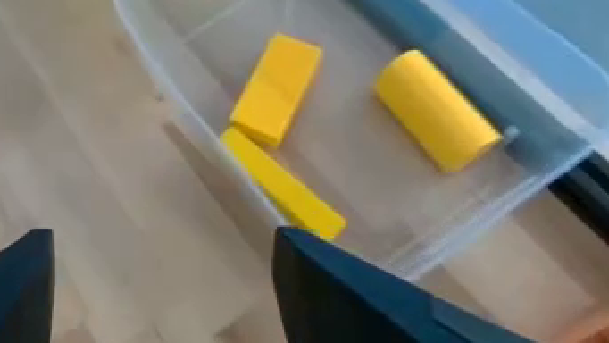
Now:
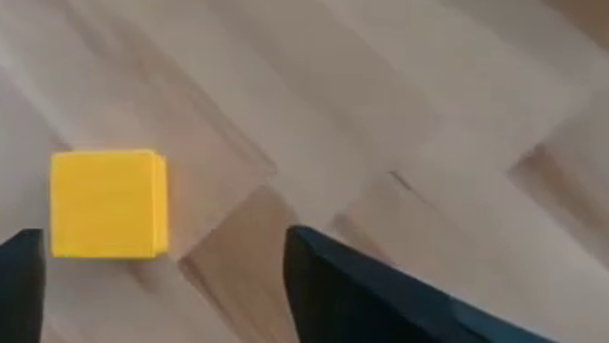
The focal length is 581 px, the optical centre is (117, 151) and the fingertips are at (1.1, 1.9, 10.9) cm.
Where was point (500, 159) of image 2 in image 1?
[211, 327]
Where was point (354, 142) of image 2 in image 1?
[135, 305]
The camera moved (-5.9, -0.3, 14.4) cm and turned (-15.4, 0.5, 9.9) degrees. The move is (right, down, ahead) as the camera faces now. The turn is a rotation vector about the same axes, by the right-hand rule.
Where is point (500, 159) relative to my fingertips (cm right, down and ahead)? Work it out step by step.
Match in image 1: (211, 327)
Lens distortion: small
Without the rotation = (211, 327) rotated by (15.4, -0.5, -9.9) degrees = (217, 149)
Shift in x = 217 - 500 = -283 px
Pixels from centre = 217 - 117 = 100 px
Depth = (focal length * move right - pixels from centre * move ahead) / shift = (581 * (-5.9) - 100 * 14.4) / (-283) = (-3427.9 - 1440) / (-283) = -4867.9 / (-283) = 17.2 cm
Right of the camera: about 11.5 cm
Down from the camera: about 0.3 cm
From the fingertips = (right, down, depth) - fingertips = (11.5, 0.3, 17.2) - (1.1, 1.9, 10.9) = (10.4, -1.6, 6.3) cm
Between the fingers? no
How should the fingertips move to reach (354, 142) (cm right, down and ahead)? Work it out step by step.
Match in image 1: (135, 305)
Lens distortion: small
Without the rotation = (135, 305) rotated by (15.4, -0.5, -9.9) degrees = (142, 141)
Shift in x = 142 - 354 = -212 px
Pixels from centre = 142 - 117 = 25 px
Depth = (focal length * move right - pixels from centre * move ahead) / shift = (581 * (-5.9) - 25 * 14.4) / (-212) = (-3427.9 - 360) / (-212) = -3787.9 / (-212) = 17.9 cm
Right of the camera = (x - centre x) * depth / focal length = (354 - 117) * 17.9 / 581 = 7.3 cm
Down from the camera = (y - centre y) * depth / focal length = (142 - 151) * 17.9 / 581 = -0.3 cm
From the fingertips = (right, down, depth) - fingertips = (7.3, -0.3, 17.9) - (1.1, 1.9, 10.9) = (6.2, -2.2, 7.0) cm
Between the fingers? no
